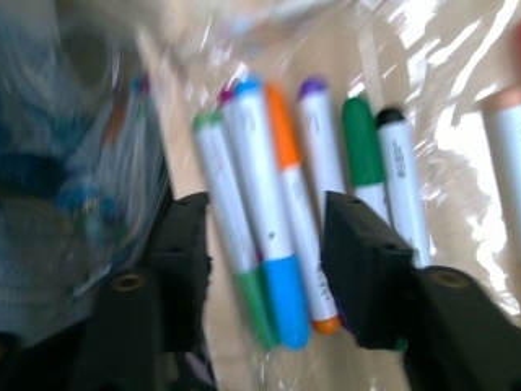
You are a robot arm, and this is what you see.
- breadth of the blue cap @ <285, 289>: 1.7 cm
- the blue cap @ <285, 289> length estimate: 4.7 cm
